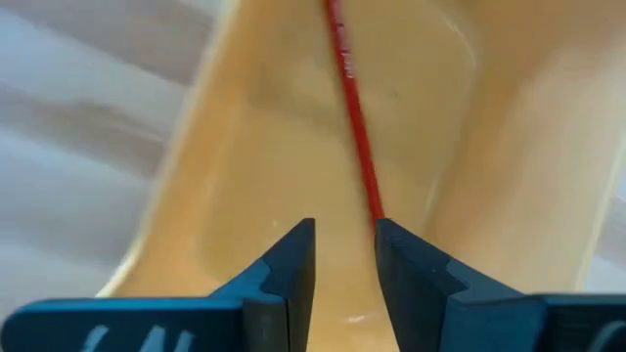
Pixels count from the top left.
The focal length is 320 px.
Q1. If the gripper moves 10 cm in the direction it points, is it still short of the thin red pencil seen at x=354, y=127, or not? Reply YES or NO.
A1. NO

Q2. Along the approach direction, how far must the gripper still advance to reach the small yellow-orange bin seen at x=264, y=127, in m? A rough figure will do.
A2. 0.06 m.

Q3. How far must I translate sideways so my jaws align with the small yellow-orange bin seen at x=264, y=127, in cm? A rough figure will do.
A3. Estimate: 4 cm left.

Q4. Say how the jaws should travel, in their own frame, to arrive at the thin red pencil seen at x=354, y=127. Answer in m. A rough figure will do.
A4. The gripper should go 0.01 m right, 0.02 m up and 0.07 m forward.

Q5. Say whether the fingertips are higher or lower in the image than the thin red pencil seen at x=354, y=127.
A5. In the image, the fingertips appear lower than the thin red pencil seen at x=354, y=127.

